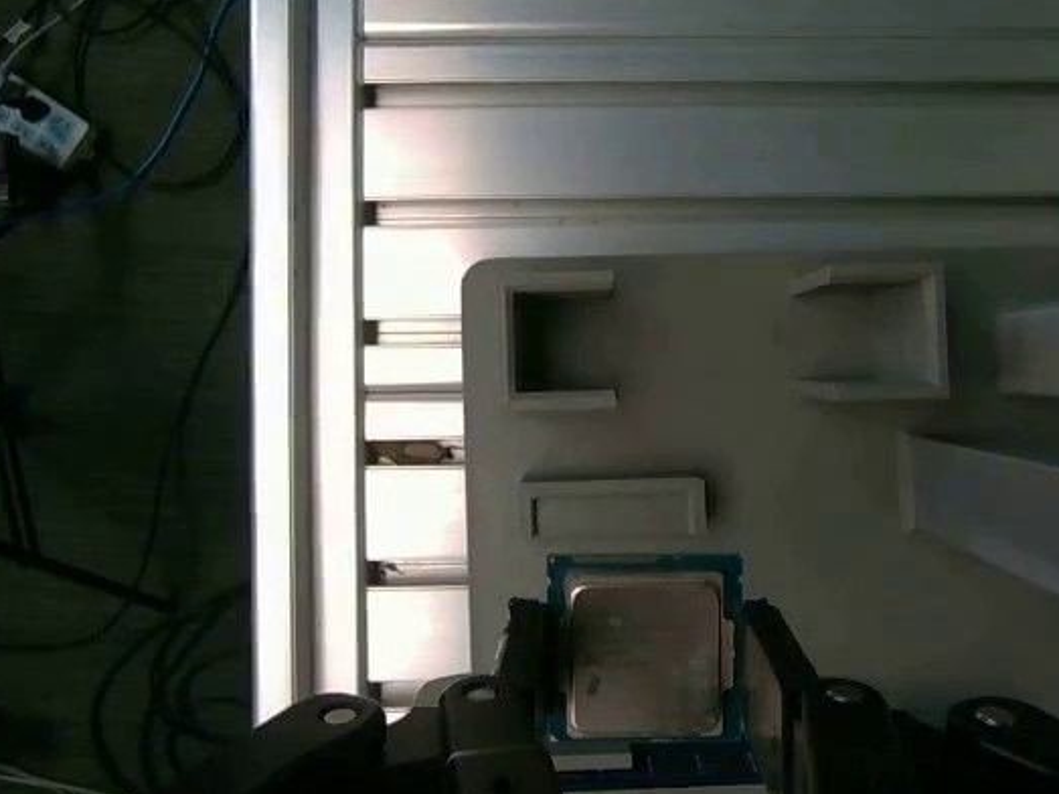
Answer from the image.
Comparing the cpu at (642, 653) with the low raised block at (612, 507), the nearer to the camera is the cpu.
For the low raised block at (612, 507), the width is 1.9 cm.
The estimate for the length of the low raised block at (612, 507) is 5.6 cm.
The distance from the camera to the grey fixture plate at (855, 503) is 26.1 cm.
